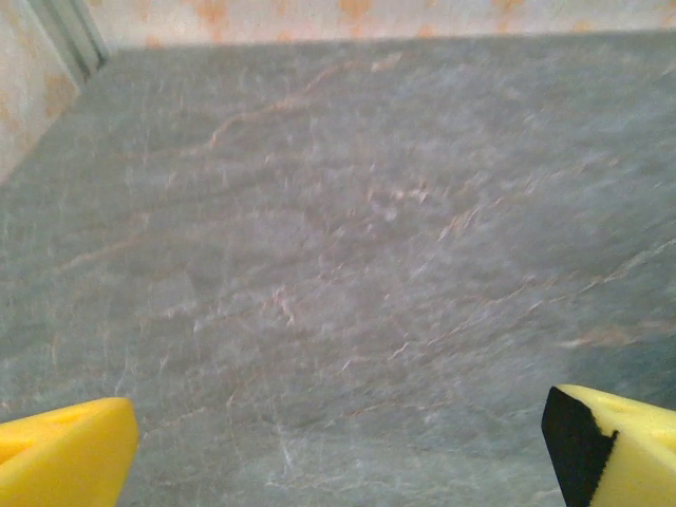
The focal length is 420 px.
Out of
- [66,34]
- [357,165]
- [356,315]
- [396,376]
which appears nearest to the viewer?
[396,376]

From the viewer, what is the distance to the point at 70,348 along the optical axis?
20.7 cm

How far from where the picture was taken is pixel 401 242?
23.4 cm

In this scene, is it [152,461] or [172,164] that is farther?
[172,164]

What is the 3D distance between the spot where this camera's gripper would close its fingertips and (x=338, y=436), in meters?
0.088

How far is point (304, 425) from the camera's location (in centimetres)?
17.5

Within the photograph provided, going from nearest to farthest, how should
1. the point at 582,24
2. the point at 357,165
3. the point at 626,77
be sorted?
1. the point at 357,165
2. the point at 626,77
3. the point at 582,24

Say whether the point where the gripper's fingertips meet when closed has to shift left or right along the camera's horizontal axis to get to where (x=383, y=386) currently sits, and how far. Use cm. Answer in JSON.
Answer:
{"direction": "right", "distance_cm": 2.1}

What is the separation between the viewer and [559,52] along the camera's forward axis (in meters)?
0.354

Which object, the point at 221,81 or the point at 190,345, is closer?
the point at 190,345

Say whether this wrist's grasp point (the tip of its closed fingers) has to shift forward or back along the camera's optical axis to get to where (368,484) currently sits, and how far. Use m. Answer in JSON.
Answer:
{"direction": "forward", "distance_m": 0.066}

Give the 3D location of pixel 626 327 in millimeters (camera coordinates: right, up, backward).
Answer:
(137, -34, -191)

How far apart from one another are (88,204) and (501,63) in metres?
0.339

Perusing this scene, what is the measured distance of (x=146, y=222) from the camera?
26.1cm

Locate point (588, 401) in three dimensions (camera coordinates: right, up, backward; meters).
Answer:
(0.050, -0.029, -0.080)

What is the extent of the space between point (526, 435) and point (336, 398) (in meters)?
0.079

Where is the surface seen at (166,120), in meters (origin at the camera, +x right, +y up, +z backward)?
(-0.134, 0.107, -0.332)

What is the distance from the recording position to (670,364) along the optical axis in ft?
0.588

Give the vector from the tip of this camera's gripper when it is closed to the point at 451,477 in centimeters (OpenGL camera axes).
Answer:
(4.4, -5.1, -6.5)

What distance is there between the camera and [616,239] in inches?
8.82

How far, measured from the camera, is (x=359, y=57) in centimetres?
37.4

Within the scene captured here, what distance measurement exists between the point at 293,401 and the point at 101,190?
206 millimetres

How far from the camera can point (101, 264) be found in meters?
0.241

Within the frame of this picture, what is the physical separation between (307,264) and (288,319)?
3.5cm

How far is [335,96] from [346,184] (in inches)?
4.18

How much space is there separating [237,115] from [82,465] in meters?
0.295

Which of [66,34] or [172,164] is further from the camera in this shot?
[66,34]
